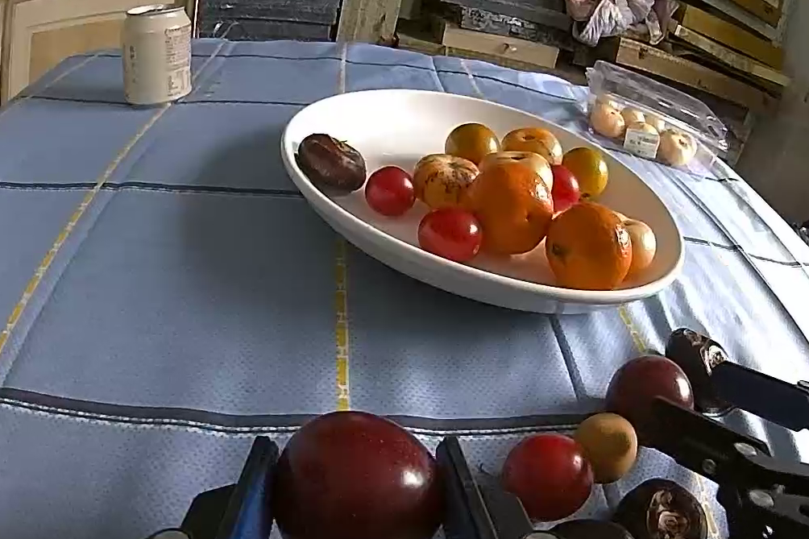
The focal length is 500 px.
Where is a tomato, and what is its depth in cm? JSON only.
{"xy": [446, 232], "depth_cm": 22.6}
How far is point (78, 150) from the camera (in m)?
0.314
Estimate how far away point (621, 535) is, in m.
0.130
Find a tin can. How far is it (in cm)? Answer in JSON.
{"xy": [155, 32], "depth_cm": 33.8}
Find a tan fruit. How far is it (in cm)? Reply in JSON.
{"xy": [603, 436], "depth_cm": 16.6}
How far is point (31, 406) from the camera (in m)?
0.166
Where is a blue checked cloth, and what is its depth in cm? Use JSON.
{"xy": [62, 345], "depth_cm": 19.1}
